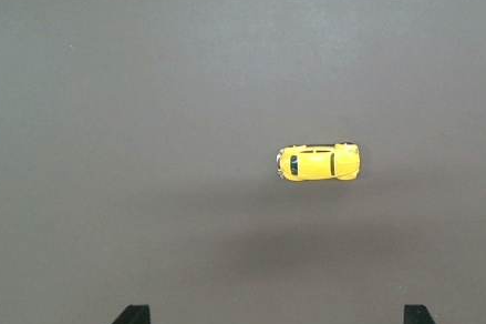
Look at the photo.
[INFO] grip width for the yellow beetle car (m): 0.044
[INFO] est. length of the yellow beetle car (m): 0.109
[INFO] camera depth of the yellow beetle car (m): 0.556
